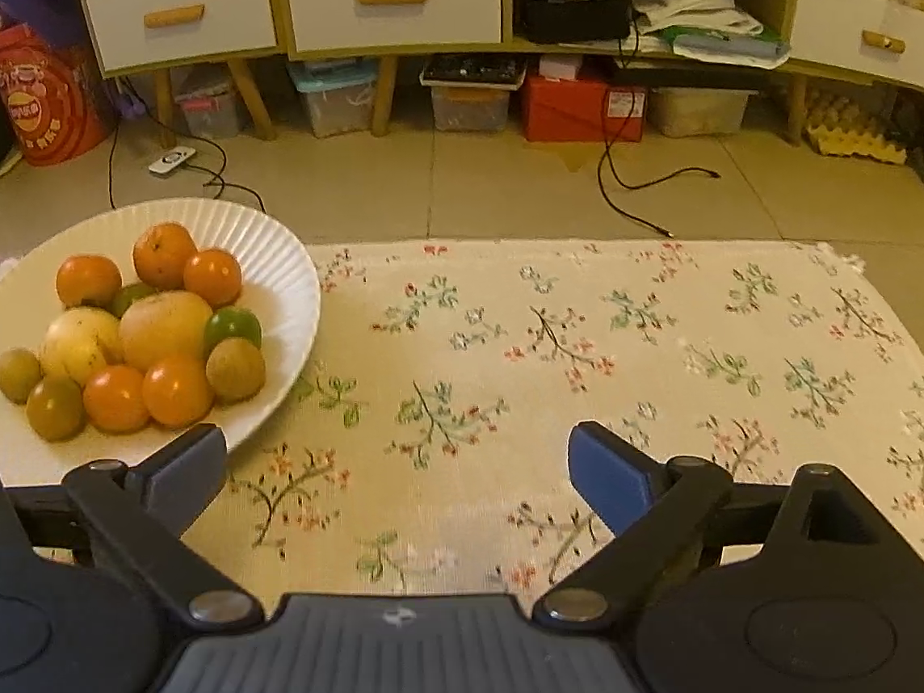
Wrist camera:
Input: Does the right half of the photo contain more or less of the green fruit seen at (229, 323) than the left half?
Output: less
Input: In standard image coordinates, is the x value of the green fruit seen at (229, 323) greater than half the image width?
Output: no
